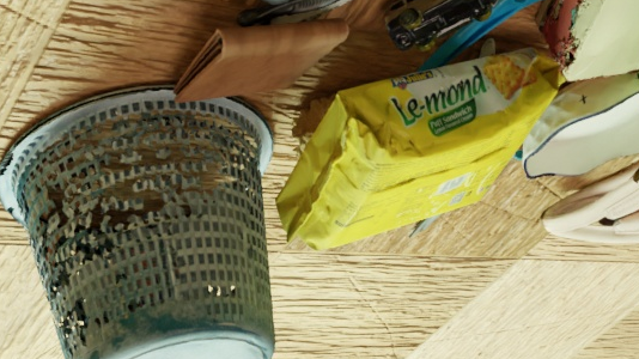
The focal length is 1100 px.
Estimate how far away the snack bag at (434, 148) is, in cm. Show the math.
Edges: (284, 185), (549, 103)
Actual size parallel to the image plane ~ 22.9 cm
Size in the image = sqrt((549 - 284)**2 + (185 - 103)**2) = 277 px
Depth = focal length * actual size / size in the image = 1100 * 22.9 / 277 = 90.9 cm
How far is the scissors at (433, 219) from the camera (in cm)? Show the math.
Edges: (408, 234), (522, 153)
Actual size parallel to the image plane ~ 14.3 cm
Size in the image = sqrt((522 - 408)**2 + (234 - 153)**2) = 140 px
Depth = focal length * actual size / size in the image = 1100 * 14.3 / 140 = 112.4 cm
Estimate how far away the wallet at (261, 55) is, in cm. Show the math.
Edges: (175, 99), (348, 28)
Actual size parallel to the image plane ~ 13.9 cm
Size in the image = sqrt((348 - 175)**2 + (99 - 28)**2) = 187 px
Depth = focal length * actual size / size in the image = 1100 * 13.9 / 187 = 81.8 cm
